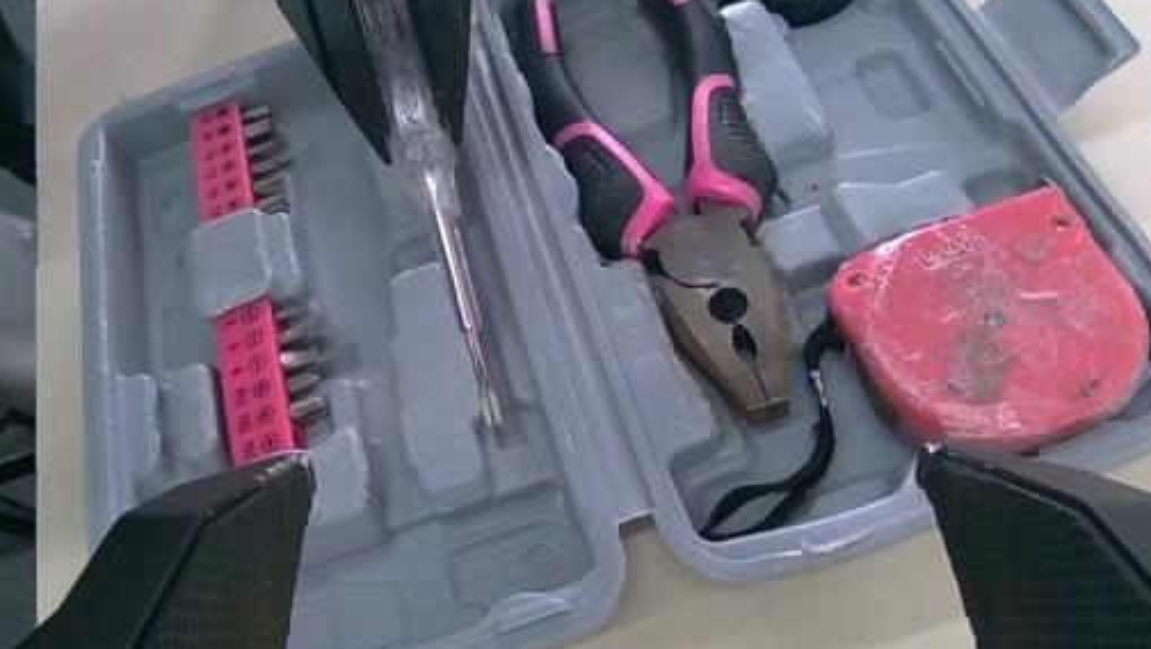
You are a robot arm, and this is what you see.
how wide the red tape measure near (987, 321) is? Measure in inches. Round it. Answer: 2 in
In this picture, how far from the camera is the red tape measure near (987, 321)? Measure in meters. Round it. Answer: 0.19 m
